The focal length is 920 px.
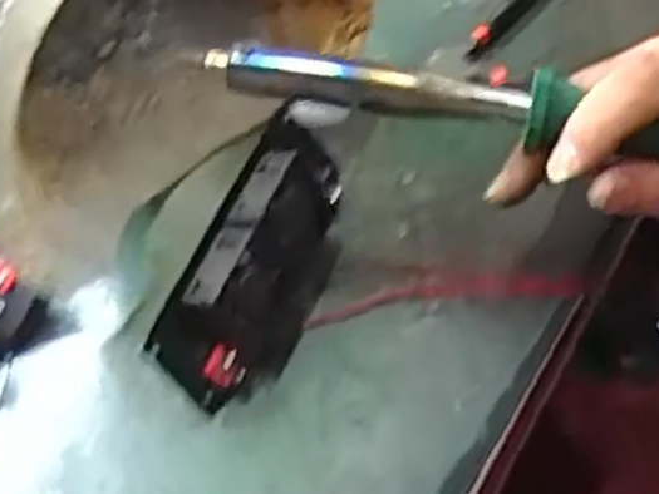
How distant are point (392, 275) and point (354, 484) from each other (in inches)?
4.06

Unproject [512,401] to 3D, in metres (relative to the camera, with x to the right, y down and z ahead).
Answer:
(0.079, 0.067, 0.394)

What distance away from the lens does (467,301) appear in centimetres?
43.0

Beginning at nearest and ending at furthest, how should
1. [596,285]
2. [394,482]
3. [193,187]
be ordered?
[394,482], [596,285], [193,187]

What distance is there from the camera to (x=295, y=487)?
15.16 inches

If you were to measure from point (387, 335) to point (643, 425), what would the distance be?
191 millimetres

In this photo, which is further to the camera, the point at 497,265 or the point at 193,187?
the point at 193,187

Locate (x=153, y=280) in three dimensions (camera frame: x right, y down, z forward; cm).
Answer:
(-8.5, 1.6, 44.9)

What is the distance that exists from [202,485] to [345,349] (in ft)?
0.283

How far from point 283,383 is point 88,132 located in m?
0.171

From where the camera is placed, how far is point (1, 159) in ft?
1.170

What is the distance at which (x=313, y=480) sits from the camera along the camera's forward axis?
0.386 meters

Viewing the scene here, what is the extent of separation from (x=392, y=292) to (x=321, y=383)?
57 mm

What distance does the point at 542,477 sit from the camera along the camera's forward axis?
1.714ft

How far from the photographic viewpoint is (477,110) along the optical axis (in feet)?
1.195

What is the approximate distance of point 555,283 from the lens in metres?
0.427

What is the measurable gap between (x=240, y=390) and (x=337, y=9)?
0.197 m

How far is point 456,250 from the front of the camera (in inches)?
17.46

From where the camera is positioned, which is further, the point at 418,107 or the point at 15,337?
the point at 15,337

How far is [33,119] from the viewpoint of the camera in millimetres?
459

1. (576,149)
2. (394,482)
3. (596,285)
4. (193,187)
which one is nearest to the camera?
(576,149)

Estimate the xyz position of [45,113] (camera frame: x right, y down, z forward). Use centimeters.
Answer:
(-14.1, -6.6, 46.3)

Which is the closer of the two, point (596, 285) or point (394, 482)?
point (394, 482)
